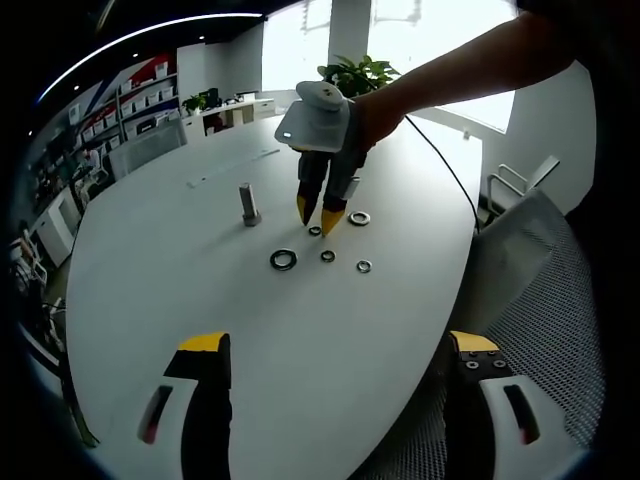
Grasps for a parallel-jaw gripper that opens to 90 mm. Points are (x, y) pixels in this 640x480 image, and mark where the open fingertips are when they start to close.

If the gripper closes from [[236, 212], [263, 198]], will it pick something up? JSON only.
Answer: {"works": true}

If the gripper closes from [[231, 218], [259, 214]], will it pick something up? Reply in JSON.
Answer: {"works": false, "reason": "misses"}

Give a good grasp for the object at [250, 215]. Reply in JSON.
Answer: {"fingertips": [[235, 205], [261, 202]]}

